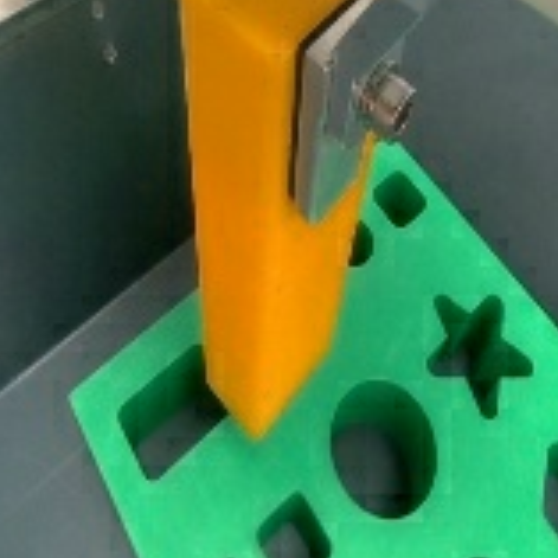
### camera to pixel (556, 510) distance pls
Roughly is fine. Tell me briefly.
That's 322mm.

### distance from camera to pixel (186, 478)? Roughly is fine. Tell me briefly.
Pixel (186, 478) sits about 268mm away.

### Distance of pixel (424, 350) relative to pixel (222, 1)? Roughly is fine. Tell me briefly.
Somewhere around 220mm.

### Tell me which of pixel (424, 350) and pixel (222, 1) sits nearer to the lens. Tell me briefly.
Pixel (222, 1) is nearer the lens.

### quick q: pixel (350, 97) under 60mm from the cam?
No.

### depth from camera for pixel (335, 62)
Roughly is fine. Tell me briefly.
Approximately 112mm.

